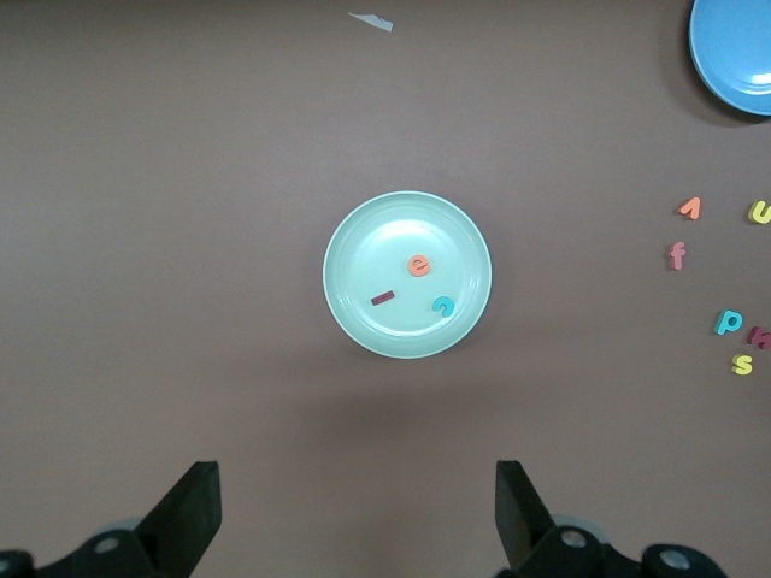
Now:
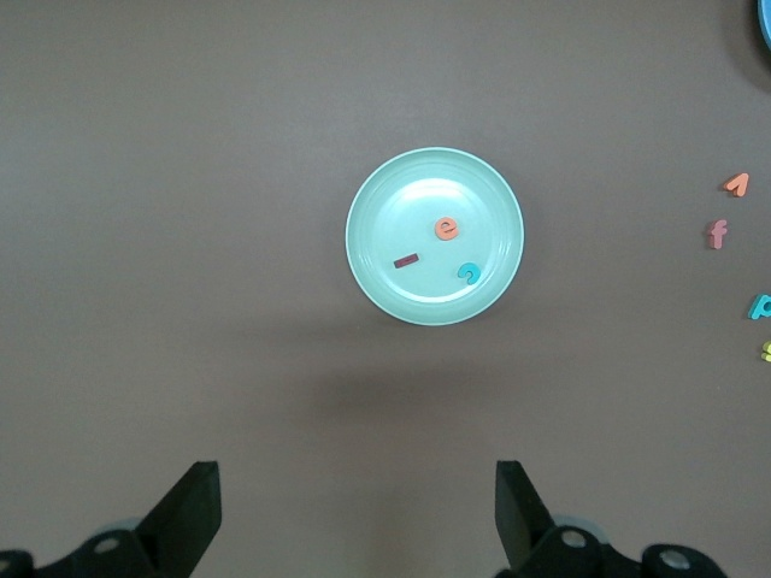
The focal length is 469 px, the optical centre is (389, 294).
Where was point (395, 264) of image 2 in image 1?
[372, 301]
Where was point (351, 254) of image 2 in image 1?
[329, 295]
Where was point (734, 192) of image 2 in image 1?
[688, 215]
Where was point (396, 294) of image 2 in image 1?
[375, 330]
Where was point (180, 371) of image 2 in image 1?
[173, 415]
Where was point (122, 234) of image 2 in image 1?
[114, 287]
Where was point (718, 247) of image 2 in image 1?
[679, 268]
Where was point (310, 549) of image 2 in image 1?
out of view
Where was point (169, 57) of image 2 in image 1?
[152, 123]
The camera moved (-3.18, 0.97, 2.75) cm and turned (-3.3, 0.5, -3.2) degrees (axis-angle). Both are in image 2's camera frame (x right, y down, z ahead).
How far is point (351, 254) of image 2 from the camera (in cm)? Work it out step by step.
Same point in image 1: (329, 295)
Lens distortion: small
Without the rotation = (329, 295) rotated by (3.3, -0.5, 3.2) degrees = (326, 264)
Shift in x = 326 − 351 = -25 px
Pixels from centre = 326 − 389 = -63 px
Depth = (focal length × move right − pixels from centre × move ahead) ÷ shift = (469 × (-3.18) − (-63) × 2.75) ÷ (-25) = (-1491.42 − (-173.25)) ÷ (-25) = -1318.17 ÷ (-25) = 52.7 cm
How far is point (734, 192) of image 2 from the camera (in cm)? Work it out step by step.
Same point in image 1: (688, 215)
Lens distortion: small
Without the rotation = (688, 215) rotated by (3.3, -0.5, 3.2) degrees = (690, 204)
Shift in x = 690 − 734 = -44 px
Pixels from centre = 690 − 389 = 301 px
Depth = (focal length × move right − pixels from centre × move ahead) ÷ shift = (469 × (-3.18) − 301 × 2.75) ÷ (-44) = (-1491.42 − 827.75) ÷ (-44) = -2319.17 ÷ (-44) = 52.7 cm
